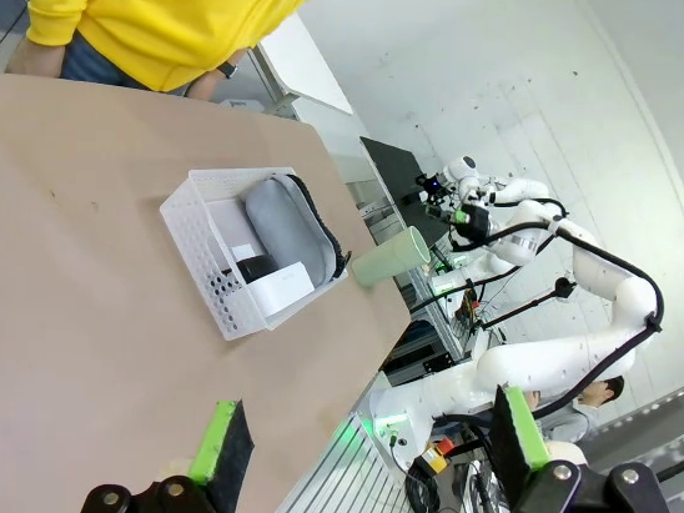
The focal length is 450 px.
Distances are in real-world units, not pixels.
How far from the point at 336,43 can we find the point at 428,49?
2.073 ft

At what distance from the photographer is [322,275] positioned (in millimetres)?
693

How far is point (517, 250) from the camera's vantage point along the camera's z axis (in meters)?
1.13

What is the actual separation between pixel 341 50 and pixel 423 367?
1976mm

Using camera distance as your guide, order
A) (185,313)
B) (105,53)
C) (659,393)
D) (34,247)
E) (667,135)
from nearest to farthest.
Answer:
(34,247)
(185,313)
(105,53)
(667,135)
(659,393)

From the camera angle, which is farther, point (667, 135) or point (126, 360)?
point (667, 135)

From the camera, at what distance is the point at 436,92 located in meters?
2.83

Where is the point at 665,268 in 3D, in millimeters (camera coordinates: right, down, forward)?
(2138, 69, 2459)

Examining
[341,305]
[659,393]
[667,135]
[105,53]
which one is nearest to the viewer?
[105,53]

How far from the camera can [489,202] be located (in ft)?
3.87

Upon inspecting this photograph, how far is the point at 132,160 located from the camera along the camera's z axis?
54.0cm

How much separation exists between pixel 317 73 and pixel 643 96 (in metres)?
2.20

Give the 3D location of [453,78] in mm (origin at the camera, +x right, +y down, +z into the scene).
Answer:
(734, -1173, 2763)

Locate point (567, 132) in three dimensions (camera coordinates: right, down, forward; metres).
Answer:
(1.430, -0.790, 2.568)

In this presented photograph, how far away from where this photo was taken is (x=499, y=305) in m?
2.94

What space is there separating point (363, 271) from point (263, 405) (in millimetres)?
491

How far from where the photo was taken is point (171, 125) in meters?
0.65

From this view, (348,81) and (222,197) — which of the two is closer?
(222,197)

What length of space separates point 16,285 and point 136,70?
1.505 ft

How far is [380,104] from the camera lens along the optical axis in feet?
9.77

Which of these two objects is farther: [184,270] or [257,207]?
[257,207]

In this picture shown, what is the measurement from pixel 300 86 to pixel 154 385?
3.519 feet

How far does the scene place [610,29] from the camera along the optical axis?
2231mm
